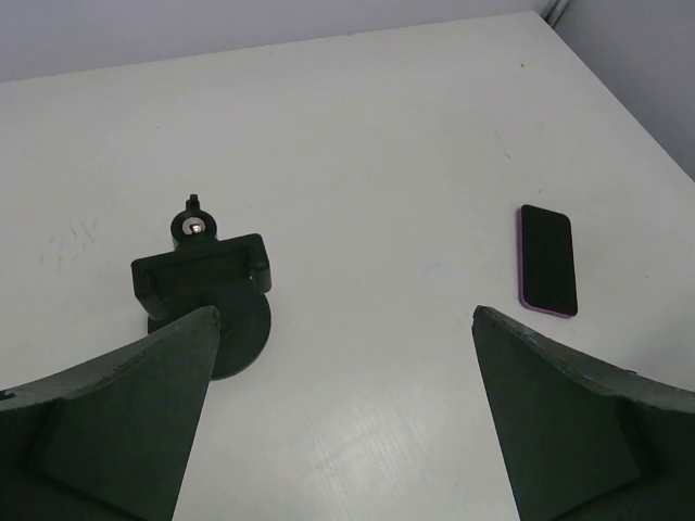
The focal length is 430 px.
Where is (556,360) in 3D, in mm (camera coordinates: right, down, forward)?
(46, 21, 94)

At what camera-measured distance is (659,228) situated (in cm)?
59.7

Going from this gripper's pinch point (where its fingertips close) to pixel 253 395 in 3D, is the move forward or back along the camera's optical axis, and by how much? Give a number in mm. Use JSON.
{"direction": "forward", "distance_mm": 239}

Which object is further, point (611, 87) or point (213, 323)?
point (611, 87)

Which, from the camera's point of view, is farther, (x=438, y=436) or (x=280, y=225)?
(x=280, y=225)

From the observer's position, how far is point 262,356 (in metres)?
0.405

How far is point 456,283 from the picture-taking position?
487mm

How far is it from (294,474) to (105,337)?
0.210m

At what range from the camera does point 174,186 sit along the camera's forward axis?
0.469 m

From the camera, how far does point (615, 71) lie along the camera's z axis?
2.455 ft

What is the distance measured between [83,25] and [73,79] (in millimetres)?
64

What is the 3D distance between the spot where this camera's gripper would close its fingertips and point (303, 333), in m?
0.282

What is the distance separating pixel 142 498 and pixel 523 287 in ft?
1.557

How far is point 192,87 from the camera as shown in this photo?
54.0 centimetres

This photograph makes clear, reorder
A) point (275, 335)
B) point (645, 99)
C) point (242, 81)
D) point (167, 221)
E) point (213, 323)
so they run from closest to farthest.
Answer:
1. point (213, 323)
2. point (275, 335)
3. point (167, 221)
4. point (242, 81)
5. point (645, 99)

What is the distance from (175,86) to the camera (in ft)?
1.754

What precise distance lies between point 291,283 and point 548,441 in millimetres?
368

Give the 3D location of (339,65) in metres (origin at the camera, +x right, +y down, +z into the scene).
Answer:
(-0.015, -0.292, 0.614)

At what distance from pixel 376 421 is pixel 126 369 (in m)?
0.340

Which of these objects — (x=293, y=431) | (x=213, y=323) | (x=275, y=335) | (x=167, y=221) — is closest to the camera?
(x=213, y=323)

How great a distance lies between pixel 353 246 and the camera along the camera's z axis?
1.577ft

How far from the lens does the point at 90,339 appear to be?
38.1cm

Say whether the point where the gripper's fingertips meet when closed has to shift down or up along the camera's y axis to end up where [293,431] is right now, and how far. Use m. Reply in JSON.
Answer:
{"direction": "down", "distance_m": 0.130}

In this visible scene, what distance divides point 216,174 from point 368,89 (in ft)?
0.850

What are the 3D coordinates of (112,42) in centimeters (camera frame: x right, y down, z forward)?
(-28.8, -27.2, 51.0)

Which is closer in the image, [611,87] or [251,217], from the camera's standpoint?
[251,217]

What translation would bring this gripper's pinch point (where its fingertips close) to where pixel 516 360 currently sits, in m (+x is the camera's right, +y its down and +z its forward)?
(0.045, 0.007, -0.039)
